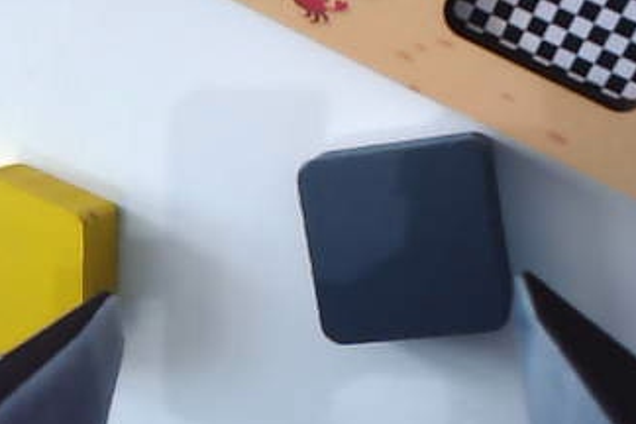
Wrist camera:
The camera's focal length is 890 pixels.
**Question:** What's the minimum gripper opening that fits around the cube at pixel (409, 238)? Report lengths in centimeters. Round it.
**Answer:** Around 3 cm across.

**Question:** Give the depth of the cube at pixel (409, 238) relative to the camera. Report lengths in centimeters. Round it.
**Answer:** 14 cm.

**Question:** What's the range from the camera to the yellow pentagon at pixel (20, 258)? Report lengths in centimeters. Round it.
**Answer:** The yellow pentagon at pixel (20, 258) sits about 16 cm away.

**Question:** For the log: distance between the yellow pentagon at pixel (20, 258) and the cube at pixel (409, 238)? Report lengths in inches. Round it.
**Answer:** Looks like 3 in.

